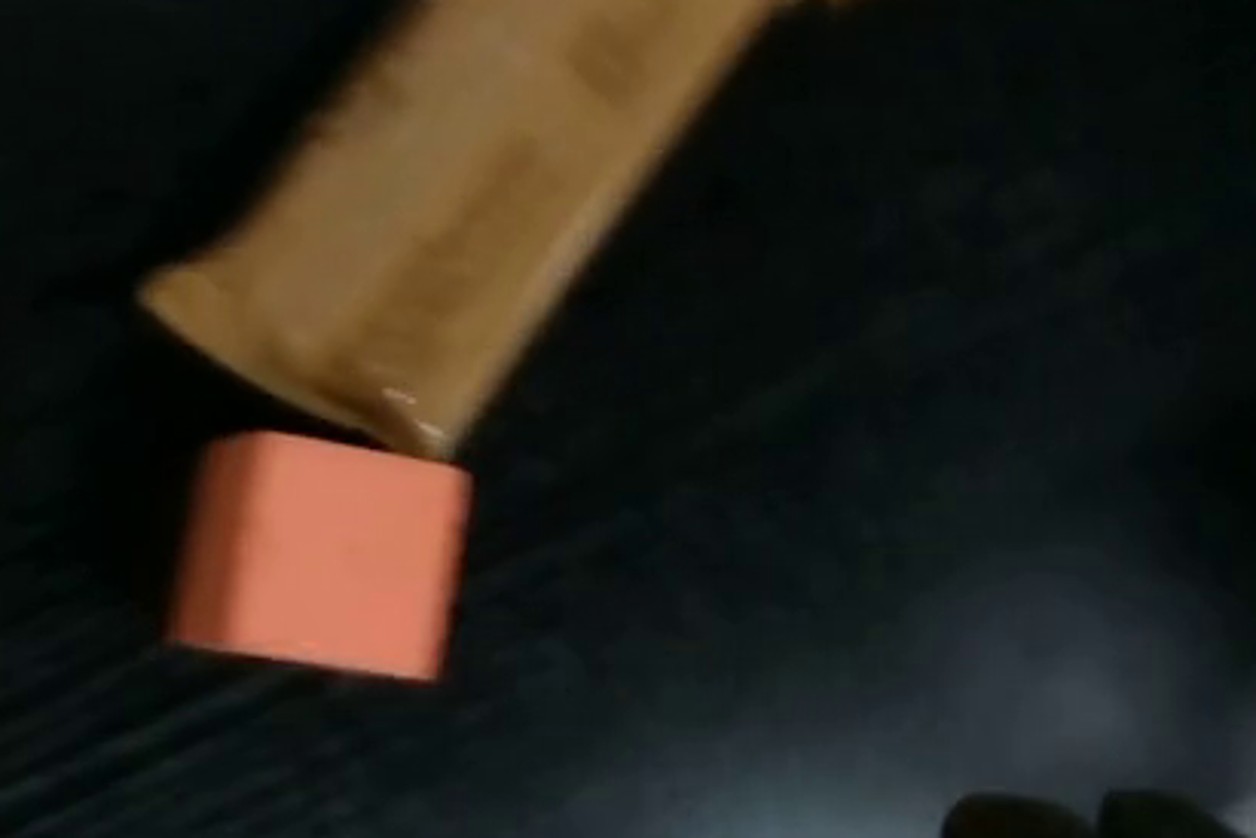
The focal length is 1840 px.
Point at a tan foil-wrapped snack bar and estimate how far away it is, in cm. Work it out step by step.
Pixel: (441, 200)
Edges: (363, 57), (600, 240)
Apparent size = √((600 - 363)² + (240 - 57)²) = 299 px
Physical size ≈ 5.4 cm
Depth = focal length × physical size / apparent size = 1840 × 5.4 / 299 = 33.2 cm
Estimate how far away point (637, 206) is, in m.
0.377
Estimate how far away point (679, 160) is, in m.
0.382
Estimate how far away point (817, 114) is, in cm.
39.4
